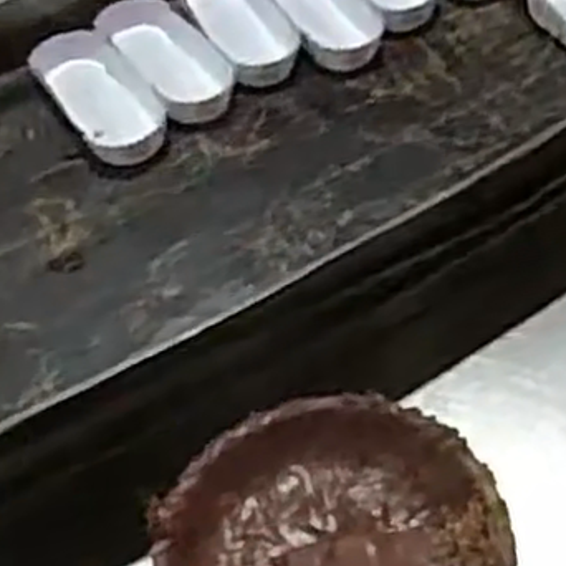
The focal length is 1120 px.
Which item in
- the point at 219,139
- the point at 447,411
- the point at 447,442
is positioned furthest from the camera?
the point at 219,139

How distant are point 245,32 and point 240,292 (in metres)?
0.263

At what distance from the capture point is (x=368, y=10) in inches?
36.47

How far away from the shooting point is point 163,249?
2.590 ft

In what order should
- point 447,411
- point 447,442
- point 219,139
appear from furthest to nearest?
1. point 219,139
2. point 447,411
3. point 447,442

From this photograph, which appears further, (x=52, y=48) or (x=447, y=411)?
(x=52, y=48)

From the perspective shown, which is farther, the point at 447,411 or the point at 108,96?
the point at 108,96

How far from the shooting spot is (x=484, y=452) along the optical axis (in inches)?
29.30

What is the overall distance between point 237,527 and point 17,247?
0.876 ft

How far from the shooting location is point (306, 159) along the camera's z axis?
0.834 m

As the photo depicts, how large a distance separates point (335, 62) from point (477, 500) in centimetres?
39.7

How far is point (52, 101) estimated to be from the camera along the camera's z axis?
88.1cm

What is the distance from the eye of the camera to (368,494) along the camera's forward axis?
0.690 metres

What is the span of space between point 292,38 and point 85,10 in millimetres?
174

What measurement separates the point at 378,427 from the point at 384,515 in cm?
5.4

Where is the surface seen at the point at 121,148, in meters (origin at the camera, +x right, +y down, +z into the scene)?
(-0.121, -0.101, 0.847)

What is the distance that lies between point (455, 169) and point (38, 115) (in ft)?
1.064

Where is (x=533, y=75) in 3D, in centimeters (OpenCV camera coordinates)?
(19.7, -16.3, 88.5)

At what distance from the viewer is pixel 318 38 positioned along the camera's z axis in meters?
0.906

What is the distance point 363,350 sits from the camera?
792 mm

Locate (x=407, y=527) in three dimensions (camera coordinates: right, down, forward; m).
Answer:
(0.076, 0.148, 0.677)

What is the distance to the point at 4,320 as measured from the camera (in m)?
0.760
